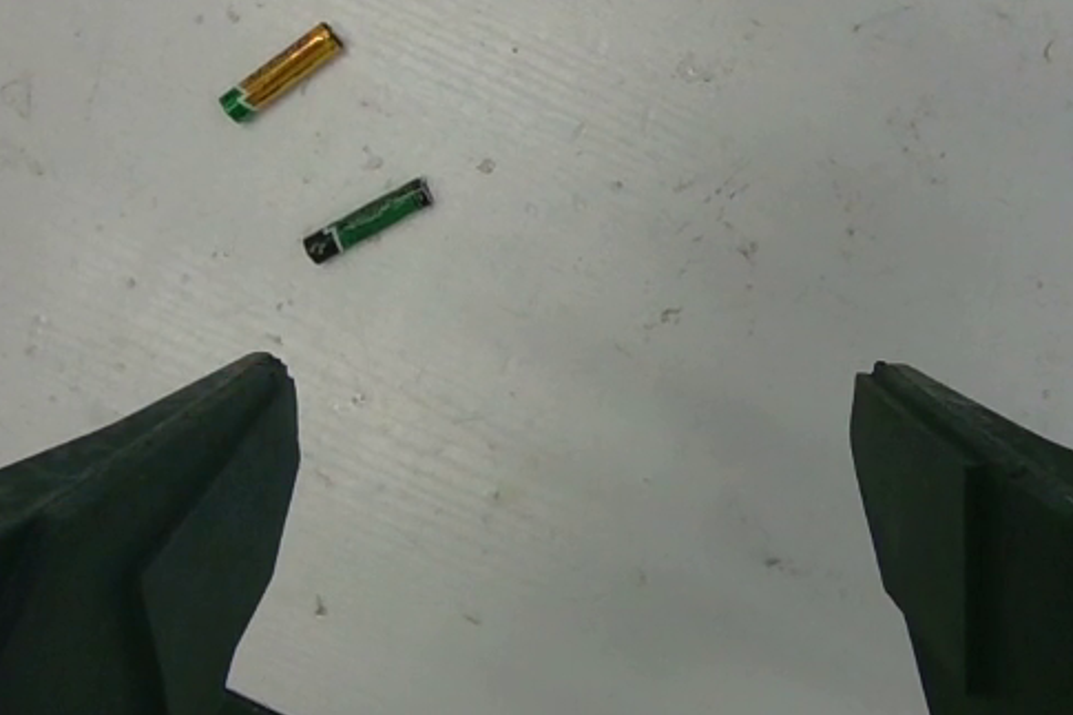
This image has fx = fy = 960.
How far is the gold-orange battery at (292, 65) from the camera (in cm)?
30.8
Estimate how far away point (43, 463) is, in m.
0.097
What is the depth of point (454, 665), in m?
0.319
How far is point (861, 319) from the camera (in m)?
0.321
